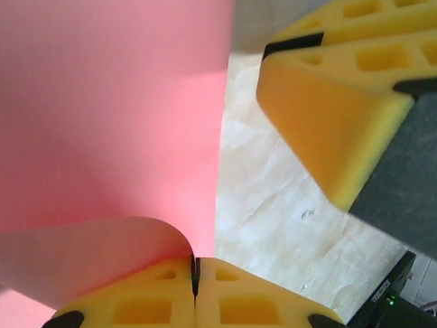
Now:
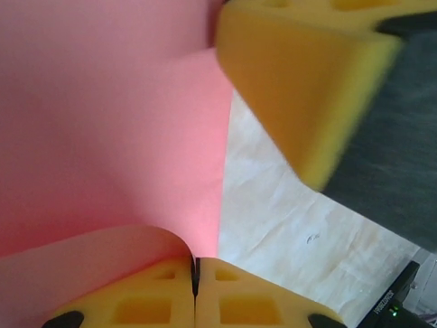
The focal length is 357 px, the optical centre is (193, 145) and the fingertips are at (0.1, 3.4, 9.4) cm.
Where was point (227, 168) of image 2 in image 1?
[222, 132]
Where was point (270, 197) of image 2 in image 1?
[263, 166]
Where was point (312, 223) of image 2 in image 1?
[306, 198]
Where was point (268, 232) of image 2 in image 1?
[262, 203]
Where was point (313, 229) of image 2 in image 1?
[307, 204]
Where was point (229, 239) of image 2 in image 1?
[223, 206]
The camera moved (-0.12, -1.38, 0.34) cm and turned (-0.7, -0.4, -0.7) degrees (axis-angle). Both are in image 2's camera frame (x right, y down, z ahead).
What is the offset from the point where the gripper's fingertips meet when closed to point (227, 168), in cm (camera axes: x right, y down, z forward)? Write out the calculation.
In image 1: (222, 132)
Lens distortion: small
With the camera's turn undone = (222, 132) rotated by (0.7, 0.4, 0.7) degrees = (225, 128)
Shift in y = 128 − 168 = -40 px
Pixels from centre = 128 − 145 = -17 px
Depth = (focal length × move down − pixels from centre × move ahead) / shift = (357 × (-1.38) − (-17) × 0.34) / (-40) = (-492.66 − (-5.78)) / (-40) = -486.88 / (-40) = 12.2 cm
Right of the camera = (x − centre x) × depth / focal length = (227 − 193) × 12.2 / 357 = 1.2 cm
Down from the camera = (y − centre y) × depth / focal length = (168 − 145) × 12.2 / 357 = 0.8 cm
From the fingertips = (right, down, depth) − fingertips = (1.2, 0.8, 12.2) − (0.1, 3.4, 9.4) = (1.1, -2.6, 2.8) cm
Between the fingers? no
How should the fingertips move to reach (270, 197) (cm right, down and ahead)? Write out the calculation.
In image 1: (263, 166)
Lens distortion: small
With the camera's turn undone = (263, 166) rotated by (0.7, 0.4, 0.7) degrees = (265, 163)
Shift in y = 163 − 197 = -34 px
Pixels from centre = 163 − 145 = 18 px
Depth = (focal length × move down − pixels from centre × move ahead) / shift = (357 × (-1.38) − 18 × 0.34) / (-34) = (-492.66 − 6.12) / (-34) = -498.78 / (-34) = 14.7 cm
Right of the camera = (x − centre x) × depth / focal length = (270 − 193) × 14.7 / 357 = 3.2 cm
Down from the camera = (y − centre y) × depth / focal length = (197 − 145) × 14.7 / 357 = 2.1 cm
From the fingertips = (right, down, depth) − fingertips = (3.2, 2.1, 14.7) − (0.1, 3.4, 9.4) = (3.1, -1.3, 5.3) cm
Between the fingers? no
